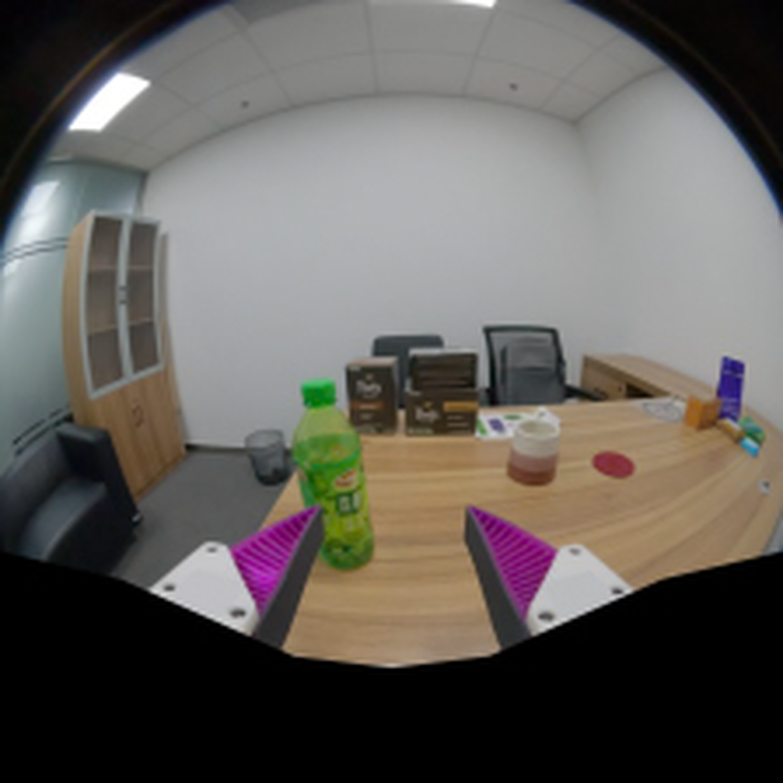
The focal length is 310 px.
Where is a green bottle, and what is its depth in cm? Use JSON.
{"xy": [333, 477], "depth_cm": 24.2}
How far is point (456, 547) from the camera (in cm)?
30.8
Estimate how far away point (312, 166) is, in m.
1.50
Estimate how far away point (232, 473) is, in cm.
194.0
